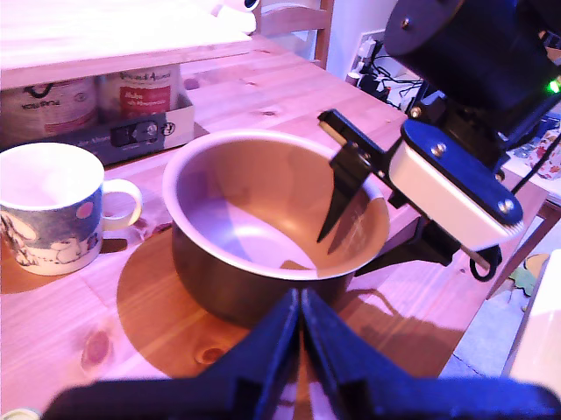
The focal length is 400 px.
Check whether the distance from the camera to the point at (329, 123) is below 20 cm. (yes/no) no
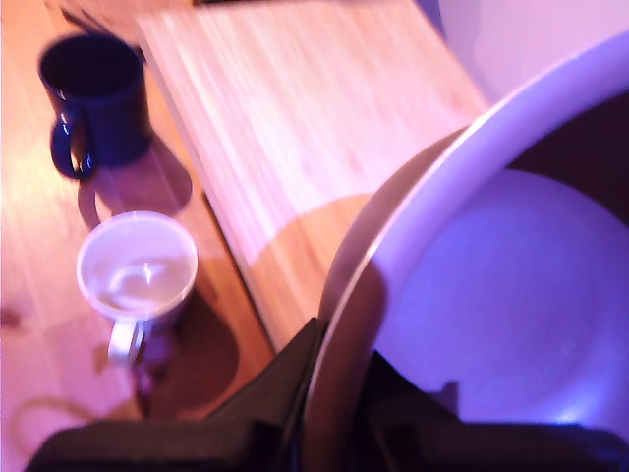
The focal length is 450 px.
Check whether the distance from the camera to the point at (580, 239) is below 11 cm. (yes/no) no
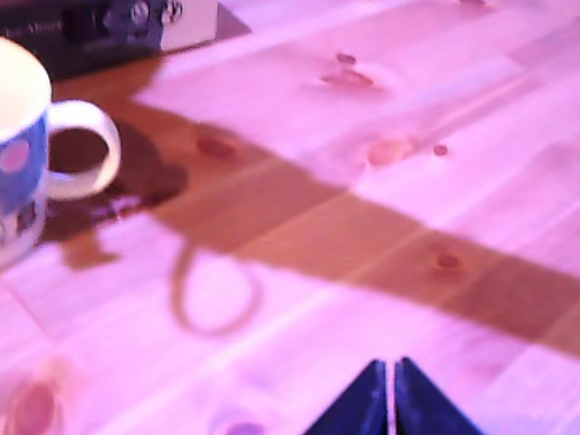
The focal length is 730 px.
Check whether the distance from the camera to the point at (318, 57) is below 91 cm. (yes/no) yes
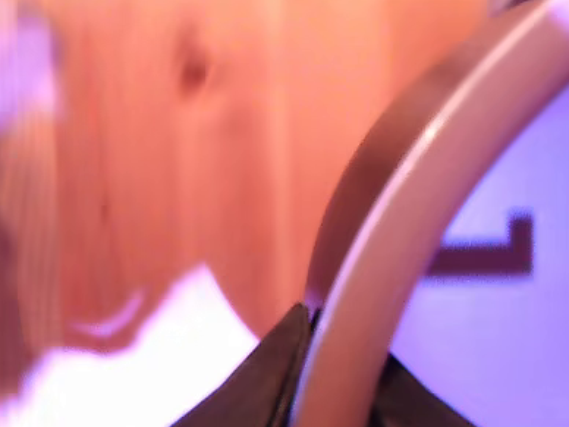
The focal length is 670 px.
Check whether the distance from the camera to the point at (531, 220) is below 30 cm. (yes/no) yes
